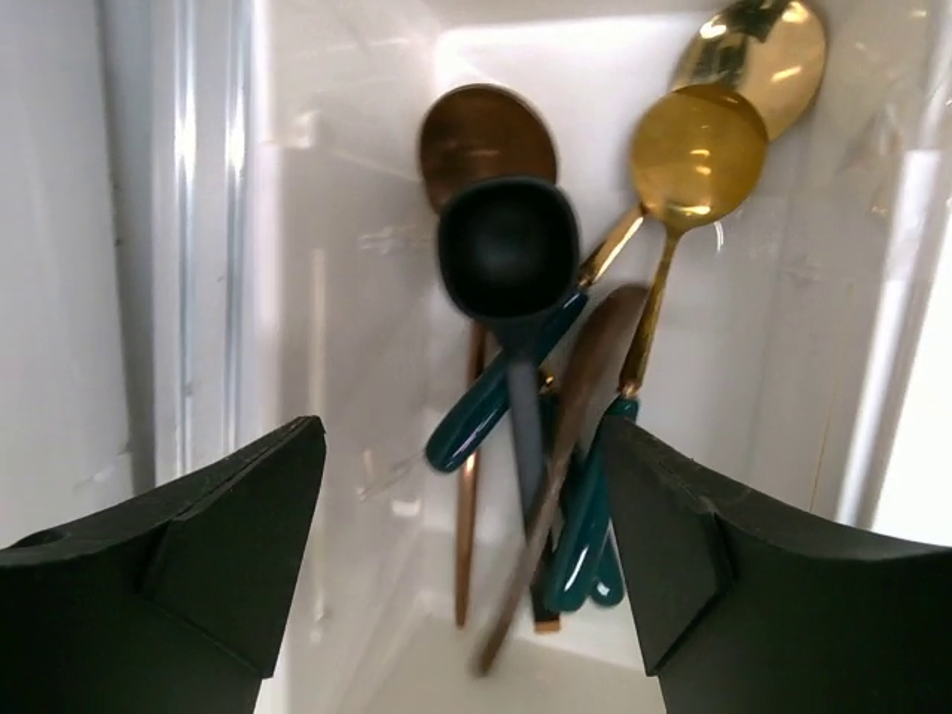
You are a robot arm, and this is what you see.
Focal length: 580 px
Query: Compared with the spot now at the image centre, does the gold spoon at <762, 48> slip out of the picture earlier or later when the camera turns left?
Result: earlier
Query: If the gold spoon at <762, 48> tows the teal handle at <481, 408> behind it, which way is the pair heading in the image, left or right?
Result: right
